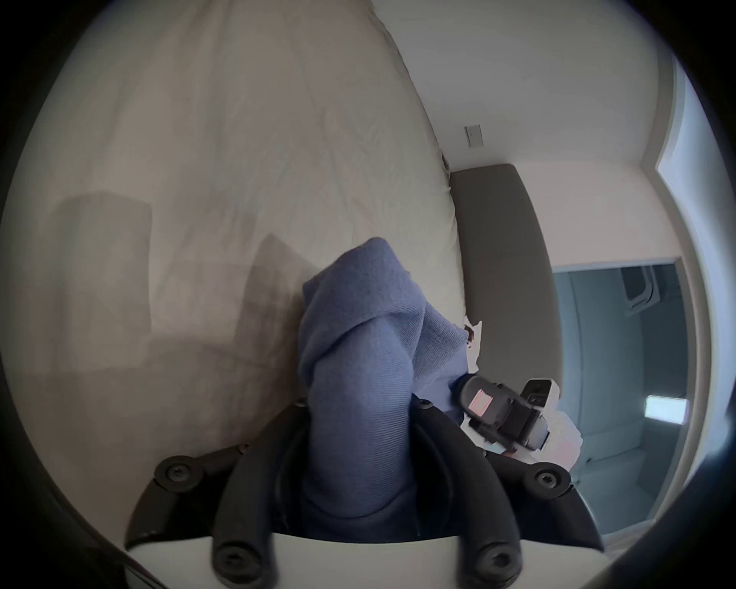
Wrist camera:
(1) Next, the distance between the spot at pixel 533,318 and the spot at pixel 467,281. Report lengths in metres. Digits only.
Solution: 0.393
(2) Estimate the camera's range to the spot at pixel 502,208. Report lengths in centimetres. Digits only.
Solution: 107.9
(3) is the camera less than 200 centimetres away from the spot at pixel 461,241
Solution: Yes.
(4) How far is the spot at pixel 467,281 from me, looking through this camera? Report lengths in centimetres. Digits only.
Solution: 107.5
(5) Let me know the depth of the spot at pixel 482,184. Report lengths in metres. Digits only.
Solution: 1.185
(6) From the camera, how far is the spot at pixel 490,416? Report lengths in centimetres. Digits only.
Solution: 18.4
